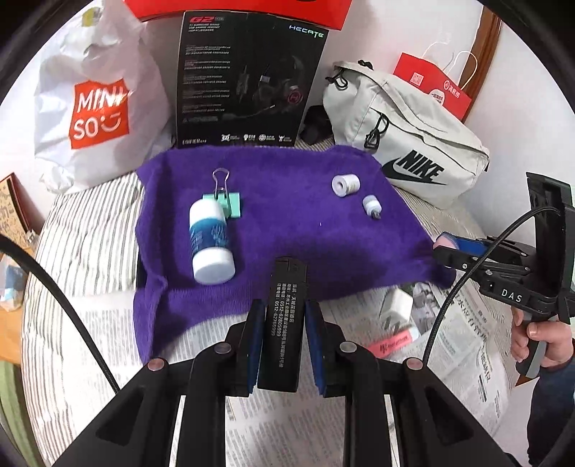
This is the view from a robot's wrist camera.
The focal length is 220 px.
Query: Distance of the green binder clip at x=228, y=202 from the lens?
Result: approximately 231mm
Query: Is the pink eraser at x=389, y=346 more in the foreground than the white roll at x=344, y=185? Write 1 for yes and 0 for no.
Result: 1
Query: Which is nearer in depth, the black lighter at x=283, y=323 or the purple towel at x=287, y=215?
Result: the black lighter
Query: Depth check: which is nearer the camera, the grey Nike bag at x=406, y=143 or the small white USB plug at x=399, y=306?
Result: the small white USB plug
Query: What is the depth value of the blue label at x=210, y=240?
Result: approximately 175mm
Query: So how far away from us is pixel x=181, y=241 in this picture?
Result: approximately 207mm
